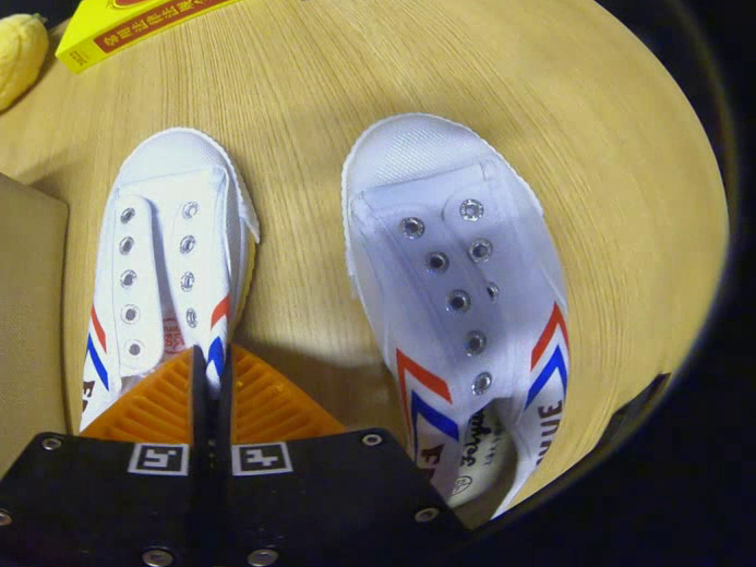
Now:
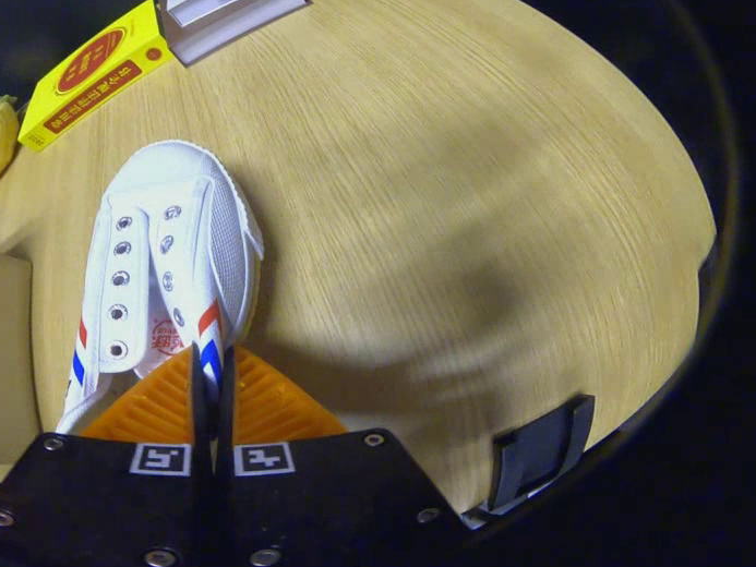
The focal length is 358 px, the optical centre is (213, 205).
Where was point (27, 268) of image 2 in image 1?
[63, 212]
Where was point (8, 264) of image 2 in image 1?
[37, 201]
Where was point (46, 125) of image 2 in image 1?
[96, 41]
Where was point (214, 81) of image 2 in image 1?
[349, 18]
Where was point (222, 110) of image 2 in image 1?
[369, 50]
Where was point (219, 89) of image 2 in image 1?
[362, 27]
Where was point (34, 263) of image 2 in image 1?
[71, 206]
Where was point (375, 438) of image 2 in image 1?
on the gripper
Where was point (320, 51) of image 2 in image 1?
[472, 19]
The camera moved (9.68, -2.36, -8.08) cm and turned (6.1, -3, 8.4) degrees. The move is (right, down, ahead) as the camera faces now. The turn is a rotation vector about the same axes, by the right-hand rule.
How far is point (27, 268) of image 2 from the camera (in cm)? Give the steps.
Same point in image 1: (63, 212)
Lens distortion: too large to triangulate
Estimated depth ≈ 33.3 cm
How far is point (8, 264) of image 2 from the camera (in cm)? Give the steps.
Same point in image 1: (37, 201)
Lens distortion: too large to triangulate
Estimated depth ≈ 31.3 cm
